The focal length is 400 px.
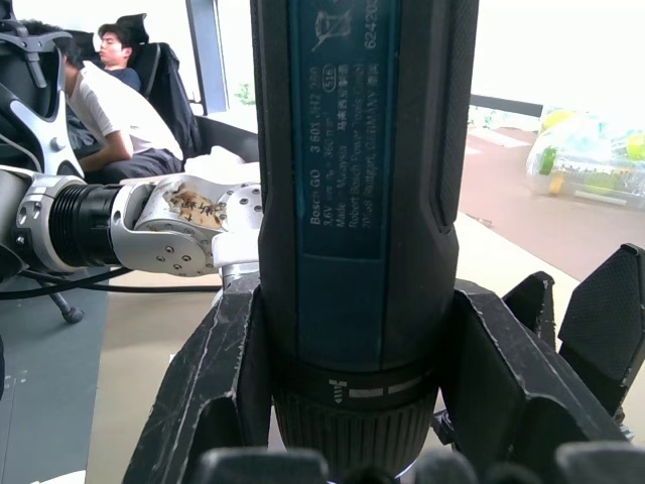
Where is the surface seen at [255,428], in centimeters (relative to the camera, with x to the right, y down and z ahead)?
(-1.1, 3.1, 6.3)

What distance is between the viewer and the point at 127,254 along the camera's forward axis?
24.2 centimetres

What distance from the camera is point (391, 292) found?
0.064 m

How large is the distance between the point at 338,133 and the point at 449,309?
0.130ft

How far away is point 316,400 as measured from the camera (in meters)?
0.074

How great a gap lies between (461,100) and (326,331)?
0.143ft

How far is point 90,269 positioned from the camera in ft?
0.964

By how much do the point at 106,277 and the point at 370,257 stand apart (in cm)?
28.6

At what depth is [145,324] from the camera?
0.292m

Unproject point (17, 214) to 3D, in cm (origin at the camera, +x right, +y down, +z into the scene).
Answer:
(-19.2, -1.5, 24.5)

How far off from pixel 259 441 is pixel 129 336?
25.4 cm

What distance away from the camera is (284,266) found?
0.067m

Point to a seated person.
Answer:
(112, 102)

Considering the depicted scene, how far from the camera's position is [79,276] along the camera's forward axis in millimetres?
293

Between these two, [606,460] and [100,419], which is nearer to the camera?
[606,460]

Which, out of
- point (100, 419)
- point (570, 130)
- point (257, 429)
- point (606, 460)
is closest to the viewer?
point (606, 460)

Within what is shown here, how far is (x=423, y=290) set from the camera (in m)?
0.066

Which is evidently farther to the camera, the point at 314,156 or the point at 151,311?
the point at 151,311
